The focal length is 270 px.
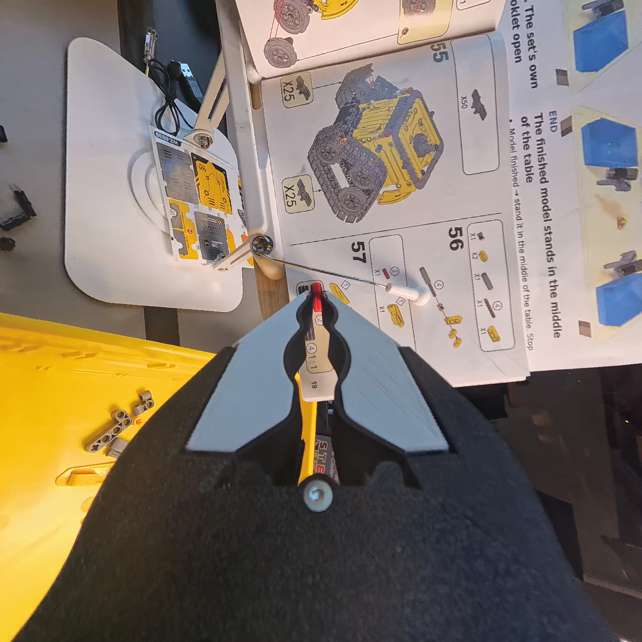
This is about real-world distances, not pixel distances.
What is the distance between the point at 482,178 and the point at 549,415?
407.0 cm

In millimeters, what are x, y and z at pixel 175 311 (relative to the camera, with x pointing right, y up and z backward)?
(-145, 10, -268)

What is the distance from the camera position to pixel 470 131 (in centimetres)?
14.3

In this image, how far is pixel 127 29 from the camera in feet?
0.84

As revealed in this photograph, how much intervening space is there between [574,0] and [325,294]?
196 millimetres

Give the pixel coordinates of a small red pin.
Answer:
(316, 299)

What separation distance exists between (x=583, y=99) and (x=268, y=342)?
0.661ft

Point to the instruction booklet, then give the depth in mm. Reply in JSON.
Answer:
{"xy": [399, 156], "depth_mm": 146}

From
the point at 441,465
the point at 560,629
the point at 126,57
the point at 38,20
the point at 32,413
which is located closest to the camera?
the point at 560,629

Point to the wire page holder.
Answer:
[333,273]

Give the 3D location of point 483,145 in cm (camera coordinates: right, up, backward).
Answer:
(8.6, 9.3, -14.3)

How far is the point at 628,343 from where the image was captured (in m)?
0.14

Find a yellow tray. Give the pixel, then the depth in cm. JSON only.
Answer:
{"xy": [52, 382], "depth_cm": 18.6}

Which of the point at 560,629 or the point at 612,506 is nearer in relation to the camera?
the point at 560,629

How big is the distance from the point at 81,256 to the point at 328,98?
21.0 cm

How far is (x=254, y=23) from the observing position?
12.8cm

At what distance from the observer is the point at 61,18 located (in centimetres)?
21.4

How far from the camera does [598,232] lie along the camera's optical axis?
0.14 m

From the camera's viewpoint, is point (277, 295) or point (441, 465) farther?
point (277, 295)

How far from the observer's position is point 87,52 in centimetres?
22.3

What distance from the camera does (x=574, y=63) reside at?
13.9cm
